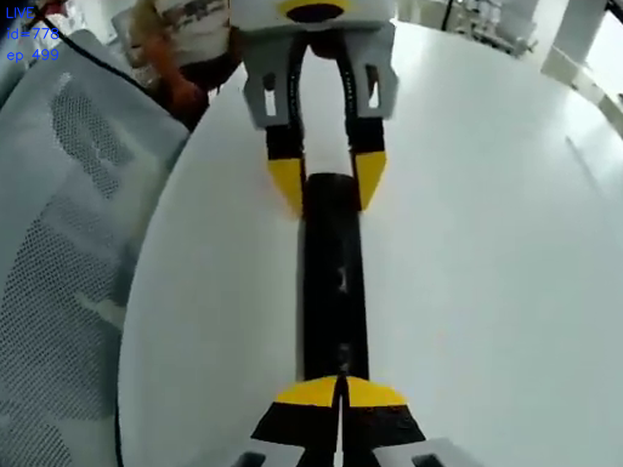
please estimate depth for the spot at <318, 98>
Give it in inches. 11.1 in
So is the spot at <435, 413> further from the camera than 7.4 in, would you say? No
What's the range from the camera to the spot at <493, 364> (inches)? 5.2 in
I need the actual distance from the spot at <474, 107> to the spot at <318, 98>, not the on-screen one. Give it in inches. 8.6 in
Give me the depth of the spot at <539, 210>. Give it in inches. 7.5 in
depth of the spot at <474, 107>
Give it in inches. 10.9 in
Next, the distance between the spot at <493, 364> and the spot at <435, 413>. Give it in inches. 2.2 in
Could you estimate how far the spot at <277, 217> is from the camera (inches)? 7.9 in
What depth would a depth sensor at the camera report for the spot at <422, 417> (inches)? 4.8 in
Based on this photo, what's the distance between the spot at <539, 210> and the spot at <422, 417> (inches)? 9.3 in
